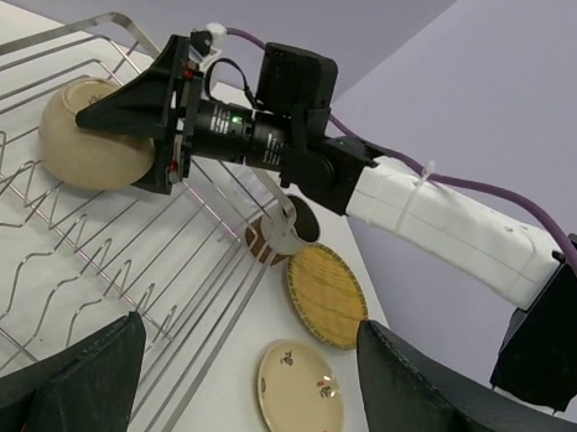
**Question:** Relative to the rack at pixel x=1, y=261, is the gripper positioned on the left or the right in this image?
**Answer:** right

**Question:** To open up space between the gripper and the white bowl at pixel x=87, y=159, which way should the gripper move sideways?
**Answer:** right

**Question:** In the image, does the rack at pixel x=1, y=261 appear up or down from the white bowl at pixel x=87, y=159?
**Answer:** down

